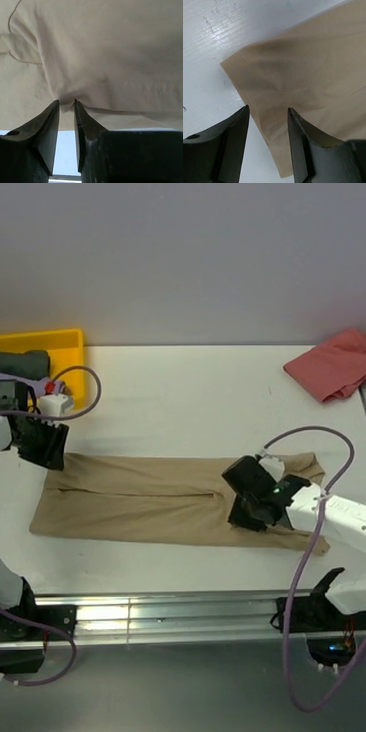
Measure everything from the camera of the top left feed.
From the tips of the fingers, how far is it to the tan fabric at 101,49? Roughly 59 mm.
